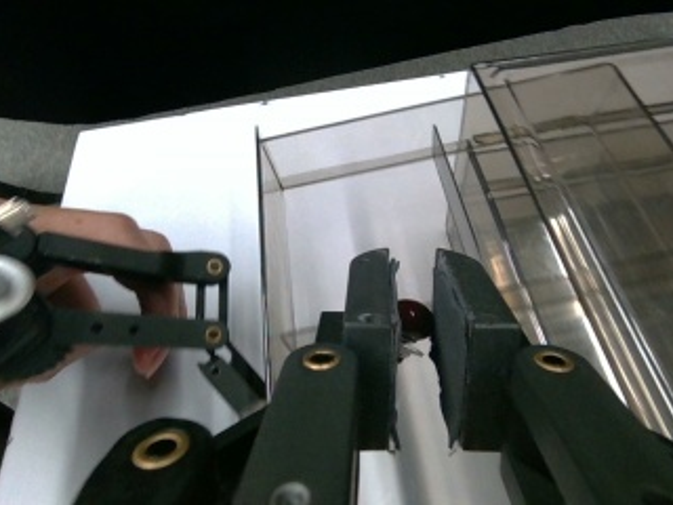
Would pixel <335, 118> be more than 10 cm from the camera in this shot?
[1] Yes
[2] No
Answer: 1
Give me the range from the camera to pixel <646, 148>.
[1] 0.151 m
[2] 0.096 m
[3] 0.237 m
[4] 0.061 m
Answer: 1
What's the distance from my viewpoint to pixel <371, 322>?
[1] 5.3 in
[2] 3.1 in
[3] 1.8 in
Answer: 2
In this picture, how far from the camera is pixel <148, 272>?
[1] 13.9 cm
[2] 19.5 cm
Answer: 1
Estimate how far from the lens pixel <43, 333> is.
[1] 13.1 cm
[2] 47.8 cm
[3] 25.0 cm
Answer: 1
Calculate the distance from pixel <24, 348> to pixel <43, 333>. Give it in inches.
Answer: 0.2 in
